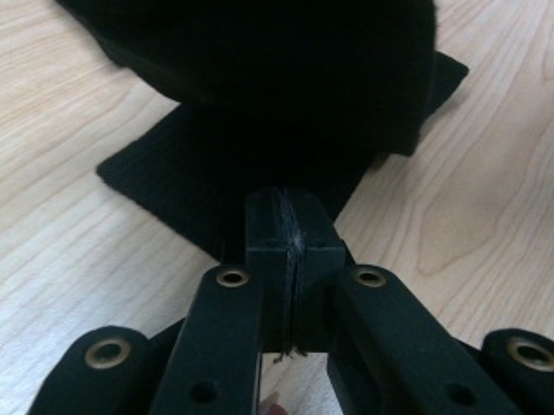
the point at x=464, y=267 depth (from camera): 13 cm
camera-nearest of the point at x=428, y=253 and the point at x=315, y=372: the point at x=315, y=372
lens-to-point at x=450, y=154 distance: 15 cm
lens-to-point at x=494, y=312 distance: 12 cm
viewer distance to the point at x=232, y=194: 12 cm
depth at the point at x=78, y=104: 14 cm
